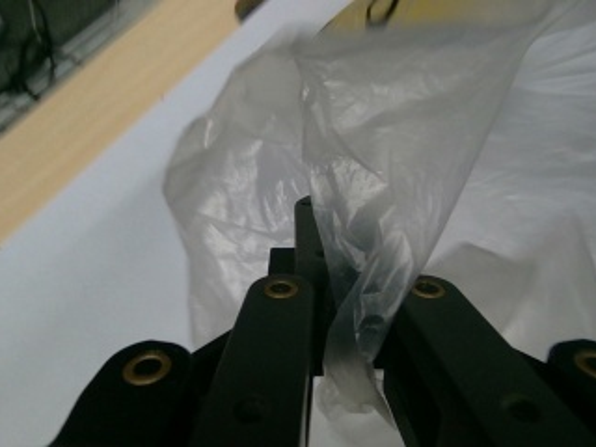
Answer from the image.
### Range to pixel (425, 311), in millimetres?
Close to 72 millimetres.

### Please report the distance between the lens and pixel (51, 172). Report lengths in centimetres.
Approximately 39.8 centimetres.

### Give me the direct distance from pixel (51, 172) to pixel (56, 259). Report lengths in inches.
It's about 3.7 inches.

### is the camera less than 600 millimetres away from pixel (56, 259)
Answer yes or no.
yes

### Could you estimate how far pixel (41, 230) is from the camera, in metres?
Looks like 0.366 metres.

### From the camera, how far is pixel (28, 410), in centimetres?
It's about 33.4 centimetres away.

